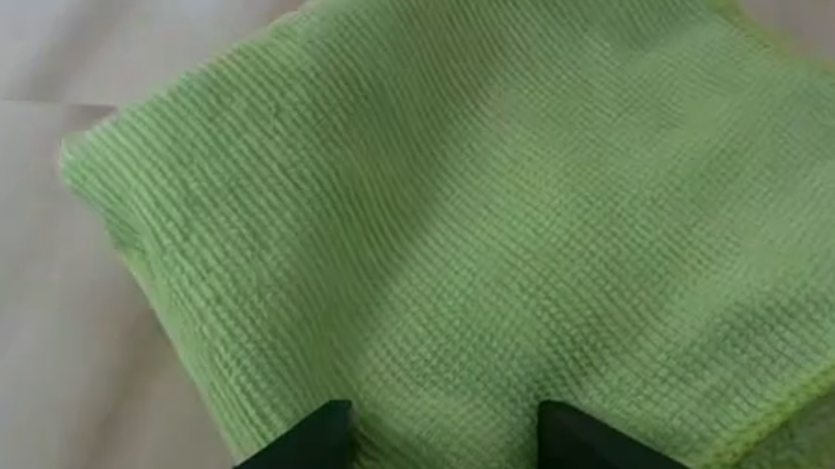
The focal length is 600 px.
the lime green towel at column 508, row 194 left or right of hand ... right
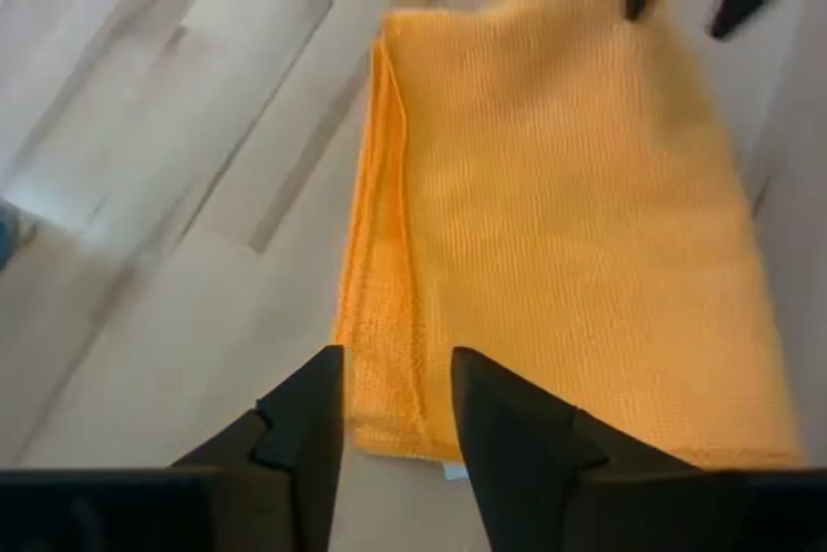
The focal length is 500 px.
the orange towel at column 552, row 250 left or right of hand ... right
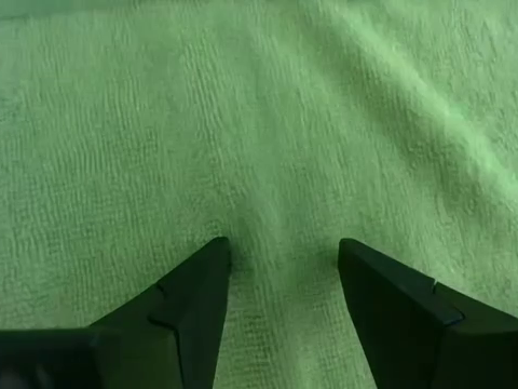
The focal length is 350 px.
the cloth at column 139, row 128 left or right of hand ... left
